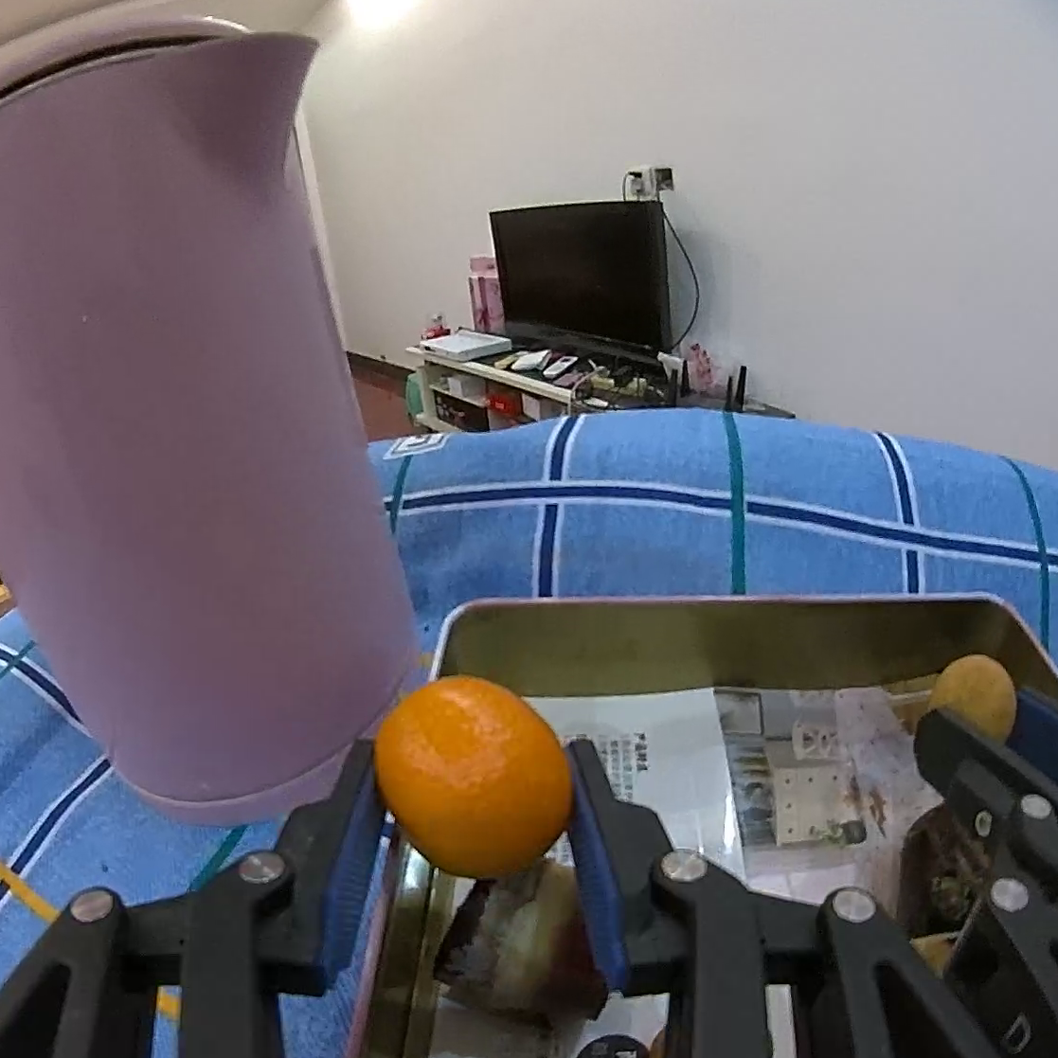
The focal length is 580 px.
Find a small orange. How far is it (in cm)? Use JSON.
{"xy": [475, 782], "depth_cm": 9.6}
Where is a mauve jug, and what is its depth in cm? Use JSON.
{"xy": [134, 355], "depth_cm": 10.0}
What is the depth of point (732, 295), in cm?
128.0
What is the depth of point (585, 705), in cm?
19.3
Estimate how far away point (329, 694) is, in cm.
17.0
